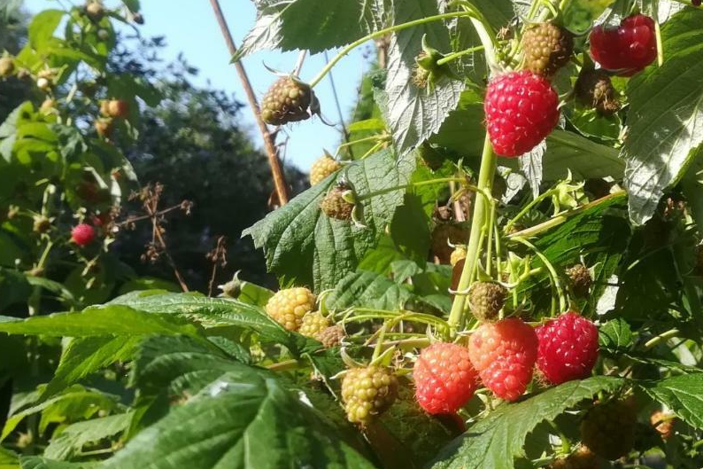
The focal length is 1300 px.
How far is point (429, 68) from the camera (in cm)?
34.8
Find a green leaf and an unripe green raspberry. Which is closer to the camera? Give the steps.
Green leaf: at (686, 99), depth ≈ 35.1 cm
Unripe green raspberry: at (368, 392), depth ≈ 29.8 cm
Comparison: 29.8 < 35.1
Answer: unripe green raspberry
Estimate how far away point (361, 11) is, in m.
0.381
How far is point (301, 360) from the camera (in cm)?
32.3
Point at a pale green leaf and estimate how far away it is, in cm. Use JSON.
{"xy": [497, 454], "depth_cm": 29.1}
